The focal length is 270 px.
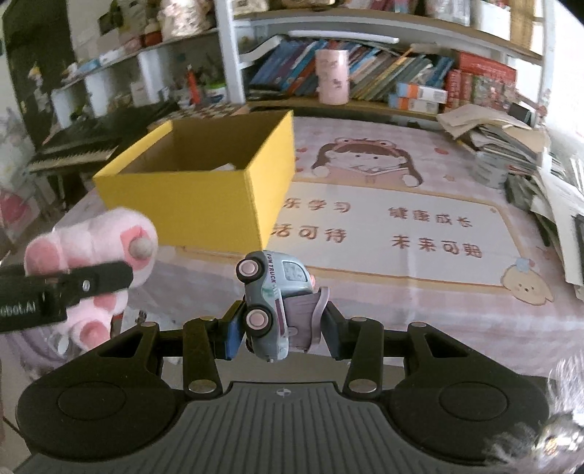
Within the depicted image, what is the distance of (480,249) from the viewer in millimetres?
310

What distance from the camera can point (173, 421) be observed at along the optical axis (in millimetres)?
43

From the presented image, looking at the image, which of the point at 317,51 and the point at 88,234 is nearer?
the point at 88,234

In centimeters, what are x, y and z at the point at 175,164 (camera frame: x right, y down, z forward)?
(-21.0, -15.4, 50.0)

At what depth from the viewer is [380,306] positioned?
27.3cm

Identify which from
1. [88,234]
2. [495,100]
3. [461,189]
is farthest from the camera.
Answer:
[495,100]

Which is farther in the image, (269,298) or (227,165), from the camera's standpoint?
(227,165)

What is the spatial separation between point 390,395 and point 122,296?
0.17 metres

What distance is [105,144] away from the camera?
2.457ft

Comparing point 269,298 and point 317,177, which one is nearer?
point 269,298

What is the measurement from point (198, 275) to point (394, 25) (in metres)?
0.84

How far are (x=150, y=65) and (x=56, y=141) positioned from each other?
682 millimetres

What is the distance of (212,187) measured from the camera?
275 millimetres

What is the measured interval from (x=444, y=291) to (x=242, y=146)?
0.39m

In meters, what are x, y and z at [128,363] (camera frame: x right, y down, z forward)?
(-0.040, 0.032, 0.058)

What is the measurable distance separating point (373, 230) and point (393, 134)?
1.301 feet

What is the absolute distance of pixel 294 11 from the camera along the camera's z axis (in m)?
0.53

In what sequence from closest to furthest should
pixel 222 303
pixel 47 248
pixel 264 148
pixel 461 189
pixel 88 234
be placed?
1. pixel 47 248
2. pixel 88 234
3. pixel 264 148
4. pixel 222 303
5. pixel 461 189

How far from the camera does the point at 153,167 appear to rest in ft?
1.42

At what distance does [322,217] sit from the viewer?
1.256 ft

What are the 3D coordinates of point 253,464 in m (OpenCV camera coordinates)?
(-0.005, 0.037, 0.035)

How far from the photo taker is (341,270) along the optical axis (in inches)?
12.22

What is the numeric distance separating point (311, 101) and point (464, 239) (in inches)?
23.66
